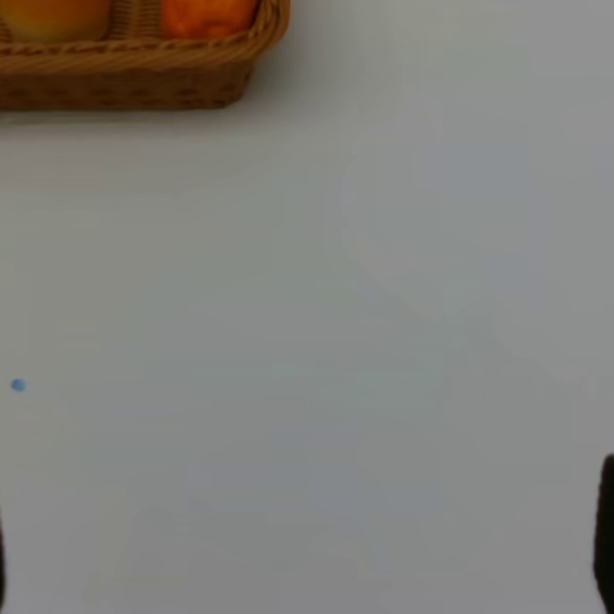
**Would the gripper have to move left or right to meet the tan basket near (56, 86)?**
It's left for the tan basket near (56, 86).

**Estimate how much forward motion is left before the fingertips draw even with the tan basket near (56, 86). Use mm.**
Approximately 370 mm.

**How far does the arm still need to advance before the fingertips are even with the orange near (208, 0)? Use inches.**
14.7 in forward.

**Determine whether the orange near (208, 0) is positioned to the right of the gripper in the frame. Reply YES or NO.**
NO

